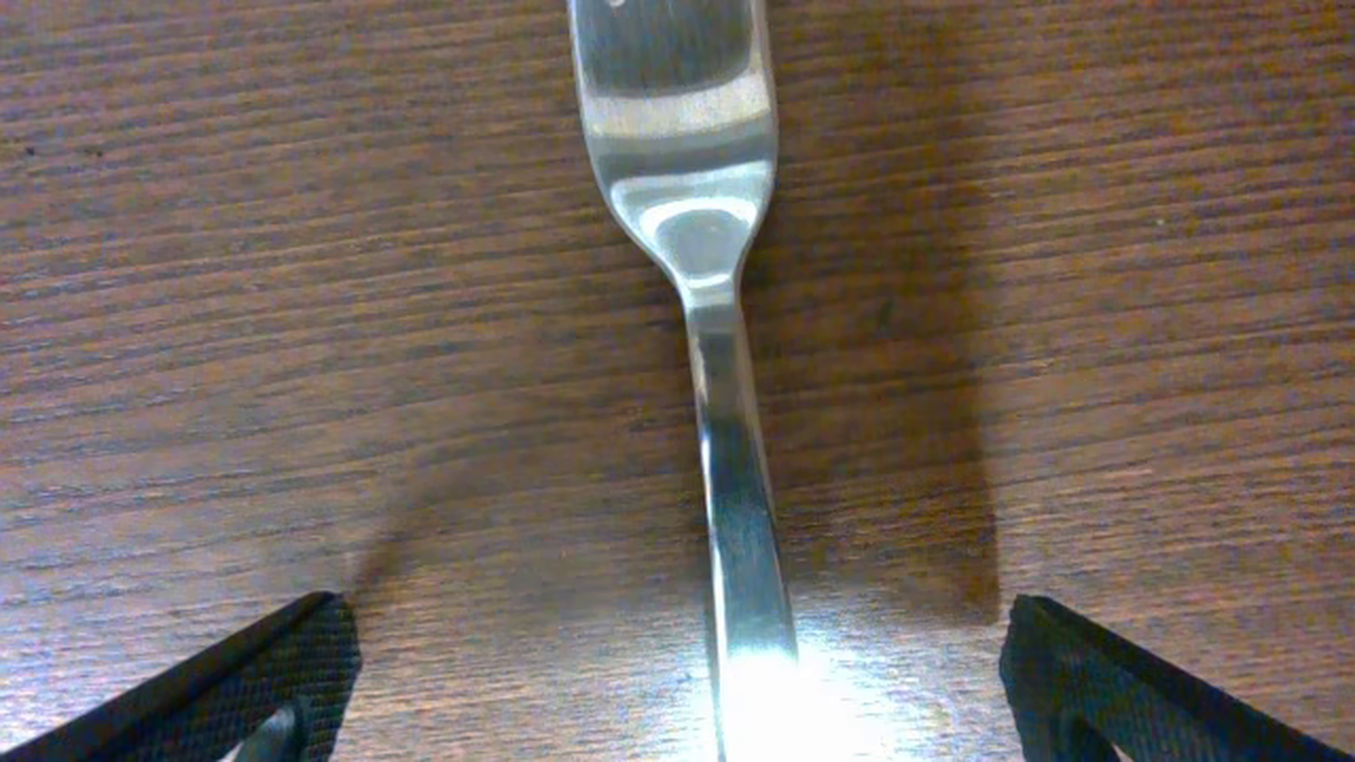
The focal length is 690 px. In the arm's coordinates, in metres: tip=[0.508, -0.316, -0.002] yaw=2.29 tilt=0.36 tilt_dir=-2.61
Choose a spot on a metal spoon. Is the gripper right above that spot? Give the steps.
Metal spoon: pixel (710, 424)
Where the gripper would land: (667, 611)
Gap right in the picture ≈ 0.005 m
Gap up in the picture ≈ 0.029 m
Picture right, in the arm's axes = (cos(yaw), sin(yaw)) = (cos(2.29), sin(2.29)) = (-0.659, 0.752)
Picture up, in the arm's axes = (-sin(yaw), cos(yaw)) = (-0.752, -0.659)
Move = gap right × picture right + gap up × picture up = 0.005 × (-0.659, 0.752) + 0.029 × (-0.752, -0.659) = (-0.025, -0.015) m
Target = tip + move = (0.508, -0.316) + (-0.025, -0.015) = (0.483, -0.331) m
Distance to move = √((-0.025)² + (-0.015)²) = 0.029 m
Lined up (within 0.02 m)? 0.029 ≥ 0.02, so no
